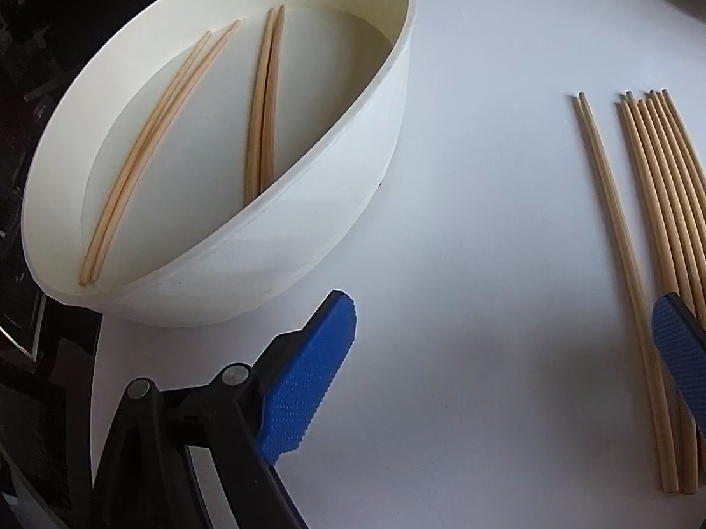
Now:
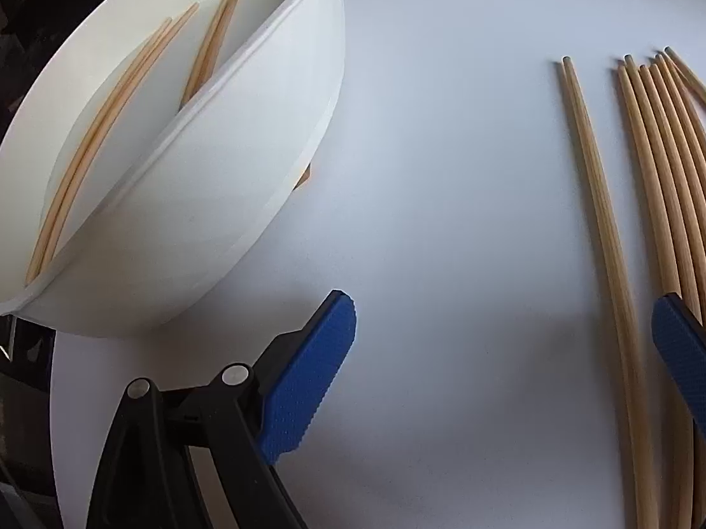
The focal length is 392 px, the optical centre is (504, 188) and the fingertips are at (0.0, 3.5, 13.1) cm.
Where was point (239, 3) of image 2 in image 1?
[285, 25]
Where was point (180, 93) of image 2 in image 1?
[242, 110]
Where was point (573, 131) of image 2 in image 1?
[589, 154]
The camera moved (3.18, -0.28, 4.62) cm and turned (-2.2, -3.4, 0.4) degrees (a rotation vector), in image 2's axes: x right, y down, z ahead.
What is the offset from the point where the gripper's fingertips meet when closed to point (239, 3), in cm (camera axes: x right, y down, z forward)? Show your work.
Match in image 1: (285, 25)
Lens distortion: too large to triangulate
Estimated depth ≈ 20.8 cm
Right of the camera ≈ -18.9 cm
Down from the camera ≈ -13.2 cm
From the fingertips = (right, down, depth) - fingertips = (-18.9, -13.2, 20.8) - (0.0, 3.5, 13.1) = (-18.9, -16.7, 7.7) cm
Between the fingers? no
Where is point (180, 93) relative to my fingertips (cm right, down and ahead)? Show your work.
Match in image 1: (242, 110)
Lens distortion: too large to triangulate
Estimated depth ≈ 16.0 cm
Right of the camera ≈ -18.4 cm
Down from the camera ≈ -5.4 cm
From the fingertips = (right, down, depth) - fingertips = (-18.4, -5.4, 16.0) - (0.0, 3.5, 13.1) = (-18.4, -8.9, 2.9) cm
Between the fingers? no
